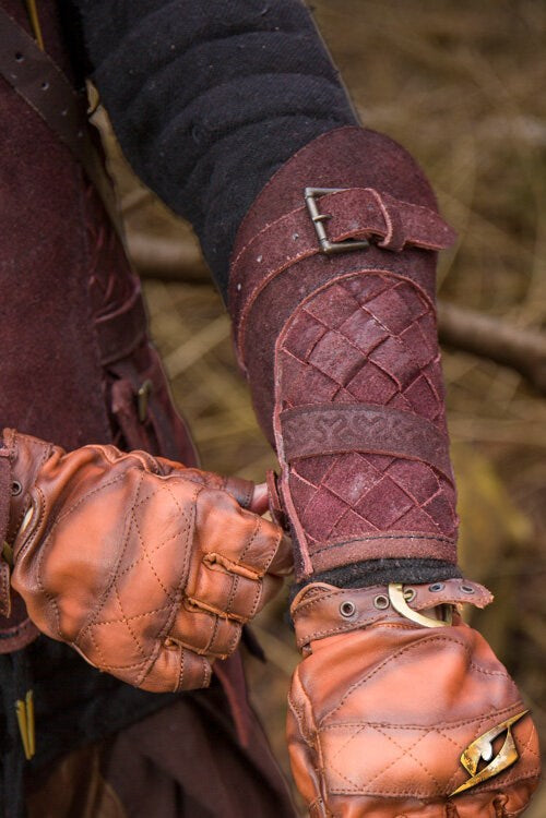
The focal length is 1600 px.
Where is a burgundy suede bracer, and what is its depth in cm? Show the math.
Pixel: (351, 350)
Edge pixels: (328, 134), (370, 556)
Size in pixels = sqrt((370 - 328)^2 + (556 - 134)^2) = 424 px
Physical size ≈ 22.0 cm
Depth = focal length * physical size / size in pixels = 1600 * 22.0 / 424 = 83.0 cm
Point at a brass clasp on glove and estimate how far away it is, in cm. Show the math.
Pixel: (486, 754)
Edge pixels: (450, 797), (527, 710)
Size in pixels = sqrt((527 - 450)^2 + (797 - 710)^2) = 116 px
Physical size ≈ 5.5 cm
Depth = focal length * physical size / size in pixels = 1600 * 5.5 / 116 = 75.9 cm
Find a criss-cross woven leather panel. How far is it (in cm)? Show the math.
Pixel: (369, 371)
Edge pixels: (358, 275), (374, 534)
Size in pixels = sqrt((374 - 358)^2 + (534 - 275)^2) = 259 px
Physical size ≈ 13.3 cm
Depth = focal length * physical size / size in pixels = 1600 * 13.3 / 259 = 82.2 cm
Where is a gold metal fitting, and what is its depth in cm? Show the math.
Pixel: (412, 614)
Edge pixels: (389, 592), (449, 625)
Size in pixels = sqrt((449 - 389)^2 + (625 - 592)^2) = 68 px
Physical size ≈ 3.3 cm
Depth = focal length * physical size / size in pixels = 1600 * 3.3 / 68 = 77.6 cm
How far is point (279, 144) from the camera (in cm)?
86.4
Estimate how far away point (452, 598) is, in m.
0.776
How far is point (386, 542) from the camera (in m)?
0.791
